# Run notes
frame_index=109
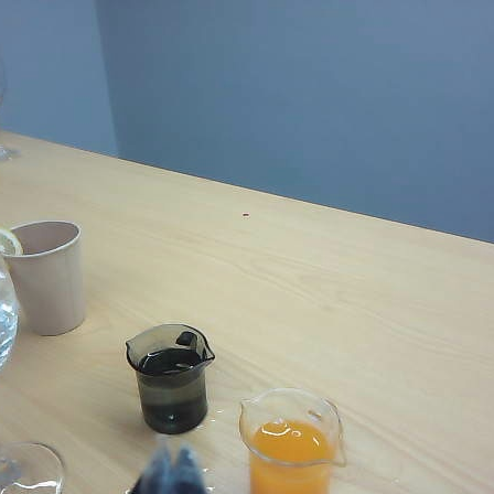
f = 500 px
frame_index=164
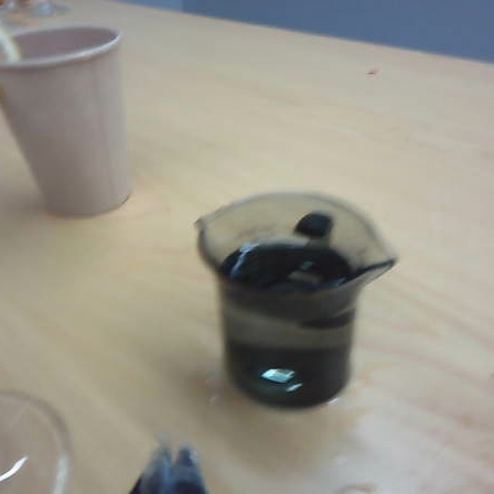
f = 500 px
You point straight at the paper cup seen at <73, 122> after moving 71mm left and 8mm up.
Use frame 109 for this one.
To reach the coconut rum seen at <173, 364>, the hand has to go left.
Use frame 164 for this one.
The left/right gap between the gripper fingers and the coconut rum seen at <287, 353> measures 30mm right.
